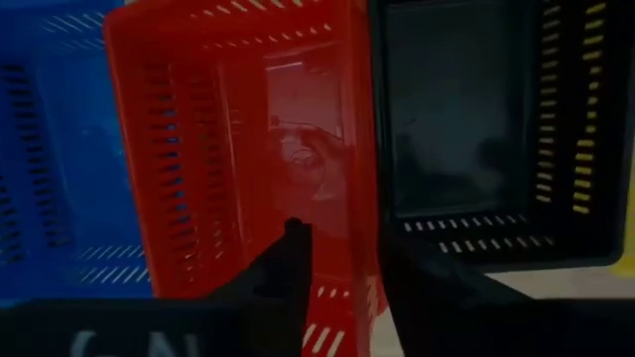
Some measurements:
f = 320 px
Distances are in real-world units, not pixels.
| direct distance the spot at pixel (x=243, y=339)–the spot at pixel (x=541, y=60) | 22.2 cm |
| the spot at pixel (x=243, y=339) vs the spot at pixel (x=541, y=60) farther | the spot at pixel (x=541, y=60) |
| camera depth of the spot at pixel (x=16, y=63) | 20.0 cm |
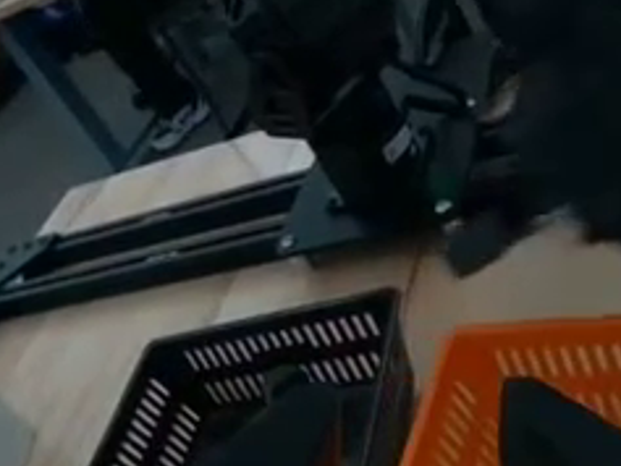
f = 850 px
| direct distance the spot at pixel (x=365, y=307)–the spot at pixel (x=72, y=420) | 25.2 cm |
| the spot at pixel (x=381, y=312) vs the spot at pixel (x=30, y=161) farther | the spot at pixel (x=30, y=161) |
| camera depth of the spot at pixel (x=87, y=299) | 68.7 cm |
